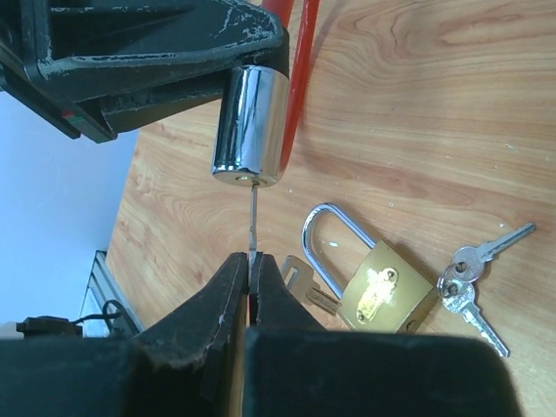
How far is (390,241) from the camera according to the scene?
262mm

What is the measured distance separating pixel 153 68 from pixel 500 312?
0.189m

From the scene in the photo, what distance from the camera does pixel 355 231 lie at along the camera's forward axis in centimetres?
27.3

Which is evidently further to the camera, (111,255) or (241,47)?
(111,255)

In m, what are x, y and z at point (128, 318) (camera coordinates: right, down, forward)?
(-0.211, 0.156, 0.581)

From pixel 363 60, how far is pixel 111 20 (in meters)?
0.209

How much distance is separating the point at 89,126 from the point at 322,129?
19.9cm

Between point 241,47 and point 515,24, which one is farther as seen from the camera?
point 515,24

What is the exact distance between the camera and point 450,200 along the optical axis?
0.235 m

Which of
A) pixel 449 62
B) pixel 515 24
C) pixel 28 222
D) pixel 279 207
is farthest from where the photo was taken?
pixel 28 222

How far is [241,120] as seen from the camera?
0.487 ft

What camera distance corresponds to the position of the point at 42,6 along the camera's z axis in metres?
0.136

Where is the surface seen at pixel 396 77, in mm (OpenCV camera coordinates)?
(78, -87, 282)

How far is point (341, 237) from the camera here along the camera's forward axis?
295 millimetres

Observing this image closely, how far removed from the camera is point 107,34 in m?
0.149

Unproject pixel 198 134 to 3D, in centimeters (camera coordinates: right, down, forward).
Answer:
(-9.8, -9.2, 51.6)

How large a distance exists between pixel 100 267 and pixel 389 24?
0.647m

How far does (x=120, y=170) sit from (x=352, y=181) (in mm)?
571

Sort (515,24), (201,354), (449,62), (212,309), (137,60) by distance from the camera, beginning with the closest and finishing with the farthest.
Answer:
(201,354), (212,309), (137,60), (515,24), (449,62)

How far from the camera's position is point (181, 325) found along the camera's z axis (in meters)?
0.082

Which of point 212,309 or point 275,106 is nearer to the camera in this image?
point 212,309

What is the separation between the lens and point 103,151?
0.728 meters

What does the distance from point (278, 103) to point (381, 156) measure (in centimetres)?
14.4
